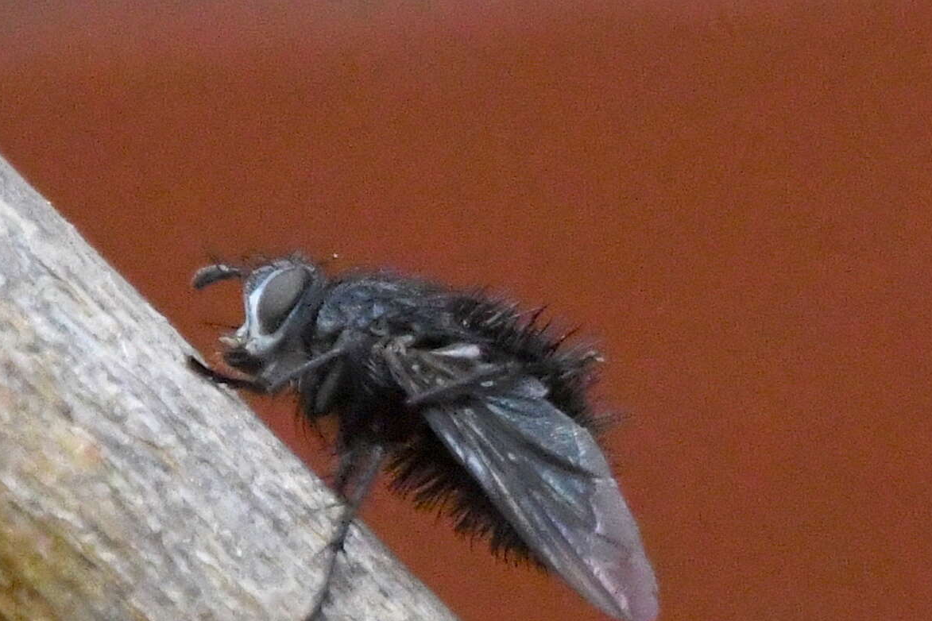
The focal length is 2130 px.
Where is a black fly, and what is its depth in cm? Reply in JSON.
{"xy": [444, 418], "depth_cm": 5.5}
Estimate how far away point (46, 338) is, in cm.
4.7
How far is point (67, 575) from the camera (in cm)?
4.6
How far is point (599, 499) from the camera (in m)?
0.054
